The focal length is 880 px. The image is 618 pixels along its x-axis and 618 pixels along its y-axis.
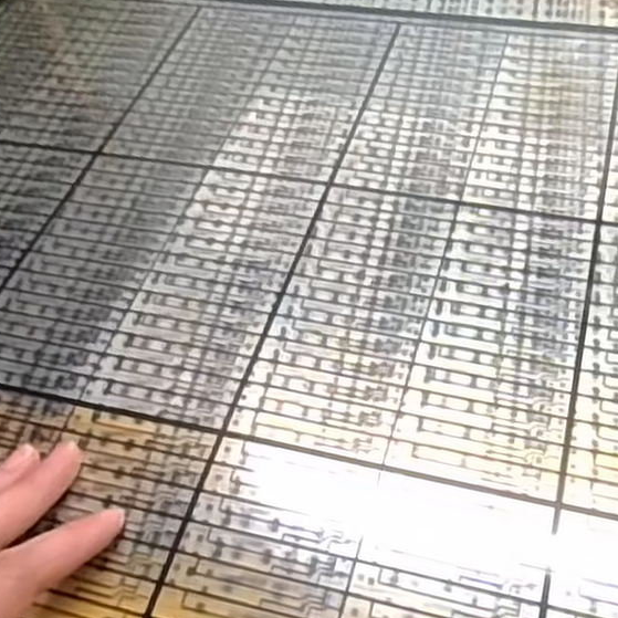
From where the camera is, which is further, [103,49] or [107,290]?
[103,49]

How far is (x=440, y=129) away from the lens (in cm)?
42.5

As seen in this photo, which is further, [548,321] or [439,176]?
[439,176]

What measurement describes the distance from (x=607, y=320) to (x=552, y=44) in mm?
189

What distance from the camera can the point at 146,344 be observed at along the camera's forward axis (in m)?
0.362

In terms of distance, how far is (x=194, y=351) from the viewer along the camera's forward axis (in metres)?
0.356

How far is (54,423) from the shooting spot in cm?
34.4

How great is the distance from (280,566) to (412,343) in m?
0.100

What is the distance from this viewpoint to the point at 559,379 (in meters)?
0.326

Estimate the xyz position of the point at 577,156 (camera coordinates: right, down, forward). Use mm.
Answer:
(126, -72, 402)

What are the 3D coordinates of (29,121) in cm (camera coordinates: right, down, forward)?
(-14.8, -10.1, 47.3)

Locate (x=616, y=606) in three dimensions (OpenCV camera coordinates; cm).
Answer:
(9.5, 9.1, 27.1)

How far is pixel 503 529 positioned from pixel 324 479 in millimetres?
63

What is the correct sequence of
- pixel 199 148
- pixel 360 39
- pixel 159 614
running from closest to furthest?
pixel 159 614, pixel 199 148, pixel 360 39

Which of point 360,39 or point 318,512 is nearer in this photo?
point 318,512

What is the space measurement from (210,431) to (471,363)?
102 mm

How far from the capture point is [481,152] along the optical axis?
0.412 metres

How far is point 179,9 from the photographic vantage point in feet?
1.726

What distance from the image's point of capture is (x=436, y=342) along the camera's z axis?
0.343 m

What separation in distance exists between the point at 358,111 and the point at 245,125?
0.058 metres

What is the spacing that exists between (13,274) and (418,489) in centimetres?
20.6

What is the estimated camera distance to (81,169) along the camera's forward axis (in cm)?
44.0

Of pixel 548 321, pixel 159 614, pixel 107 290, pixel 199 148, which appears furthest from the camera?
pixel 199 148
